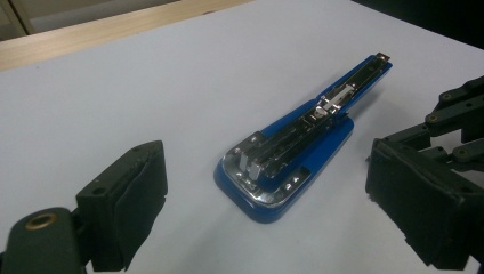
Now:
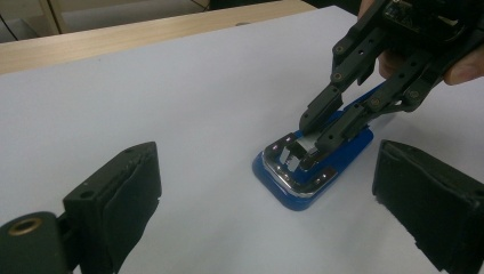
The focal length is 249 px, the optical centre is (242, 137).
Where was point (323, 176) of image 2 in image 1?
[294, 179]
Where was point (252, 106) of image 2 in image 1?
[217, 104]
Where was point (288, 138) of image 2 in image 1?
[253, 138]
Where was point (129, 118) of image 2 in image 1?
[71, 131]
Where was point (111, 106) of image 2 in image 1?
[49, 120]
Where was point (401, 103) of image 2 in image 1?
moved
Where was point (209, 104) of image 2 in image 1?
[166, 106]
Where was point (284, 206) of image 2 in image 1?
[252, 219]
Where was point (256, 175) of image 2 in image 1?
[218, 184]
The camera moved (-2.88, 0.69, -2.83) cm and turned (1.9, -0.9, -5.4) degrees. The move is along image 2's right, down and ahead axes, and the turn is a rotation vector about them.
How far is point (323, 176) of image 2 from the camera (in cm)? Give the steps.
Match in image 1: (294, 179)
Lens distortion: small
Without the rotation = (294, 179) rotated by (-1.9, 0.9, 5.4) degrees = (294, 193)
Shift in x = 294 - 323 = -29 px
Pixels from centre = 294 - 242 = 52 px
Depth = (focal length * move right - pixels from centre * move ahead) / shift = (249 * (-2.88) - 52 * (-2.83)) / (-29) = (-717.12 - (-147.16)) / (-29) = -569.96 / (-29) = 19.7 cm
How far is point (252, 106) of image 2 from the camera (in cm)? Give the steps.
Match in image 1: (217, 104)
Lens distortion: small
Without the rotation = (217, 104) rotated by (-1.9, 0.9, 5.4) degrees = (224, 110)
Shift in x = 224 - 252 = -28 px
Pixels from centre = 224 - 242 = -18 px
Depth = (focal length * move right - pixels from centre * move ahead) / shift = (249 * (-2.88) - (-18) * (-2.83)) / (-28) = (-717.12 - 50.94) / (-28) = -768.06 / (-28) = 27.4 cm
